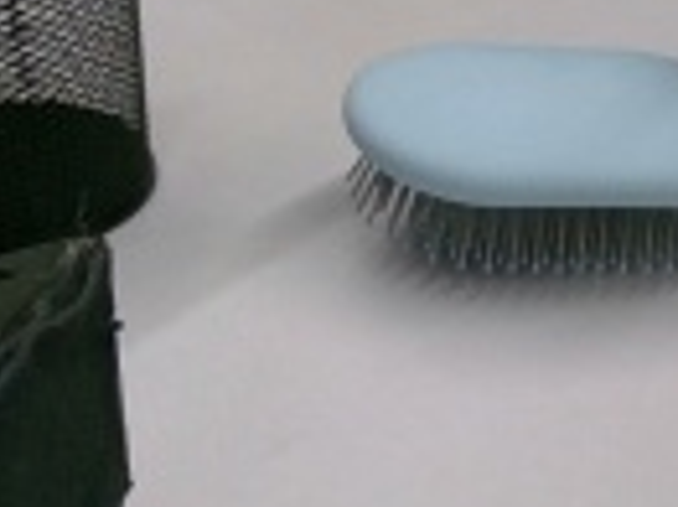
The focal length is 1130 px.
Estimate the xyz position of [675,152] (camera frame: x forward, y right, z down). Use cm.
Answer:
(28.7, 8.8, -2.6)

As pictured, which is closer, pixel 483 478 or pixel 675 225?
pixel 483 478

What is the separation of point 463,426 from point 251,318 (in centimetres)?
6.6

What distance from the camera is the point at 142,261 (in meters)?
0.313

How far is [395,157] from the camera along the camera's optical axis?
287mm

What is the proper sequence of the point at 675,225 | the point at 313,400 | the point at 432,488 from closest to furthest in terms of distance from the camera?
the point at 432,488 → the point at 313,400 → the point at 675,225

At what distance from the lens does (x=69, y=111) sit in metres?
0.298

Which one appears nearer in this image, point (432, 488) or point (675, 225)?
point (432, 488)

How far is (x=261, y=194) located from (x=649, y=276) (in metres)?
0.117

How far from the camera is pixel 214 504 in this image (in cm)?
23.8

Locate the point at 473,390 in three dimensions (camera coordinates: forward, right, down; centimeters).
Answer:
(26.8, 3.3, 3.3)

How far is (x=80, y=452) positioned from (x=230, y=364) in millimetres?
184

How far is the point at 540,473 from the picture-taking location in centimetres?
24.5

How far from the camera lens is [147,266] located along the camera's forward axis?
0.311 metres

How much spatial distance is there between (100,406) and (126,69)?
0.229 m

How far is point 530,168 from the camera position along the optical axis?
28.0 centimetres

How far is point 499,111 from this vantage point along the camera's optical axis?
0.965ft

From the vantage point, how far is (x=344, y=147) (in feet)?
1.211

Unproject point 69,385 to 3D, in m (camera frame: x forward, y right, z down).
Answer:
(0.091, -0.021, 0.010)

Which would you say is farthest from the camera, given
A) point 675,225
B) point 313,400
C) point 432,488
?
point 675,225

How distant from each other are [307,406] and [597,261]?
10.0 cm

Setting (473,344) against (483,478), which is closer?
(483,478)
